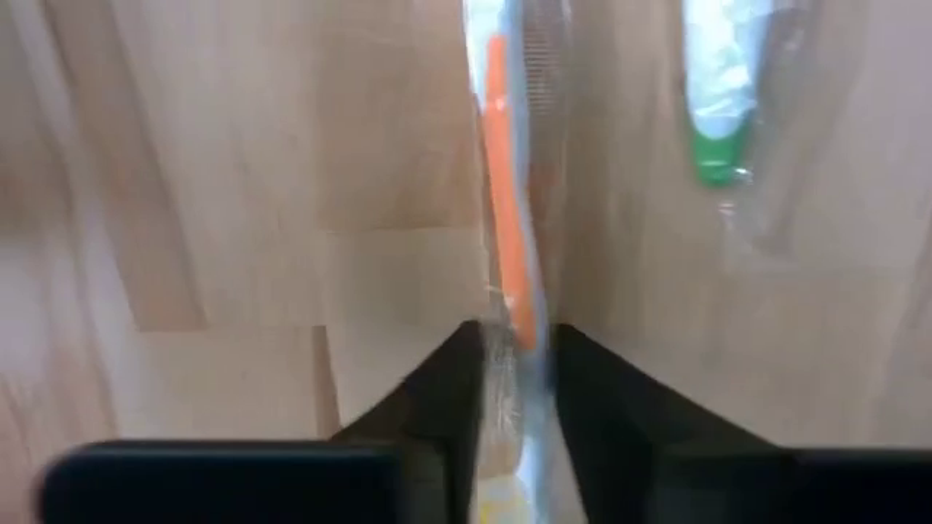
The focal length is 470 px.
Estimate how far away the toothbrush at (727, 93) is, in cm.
8.1
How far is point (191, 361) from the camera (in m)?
0.101
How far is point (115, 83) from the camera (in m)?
0.080
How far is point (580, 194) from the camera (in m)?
0.084
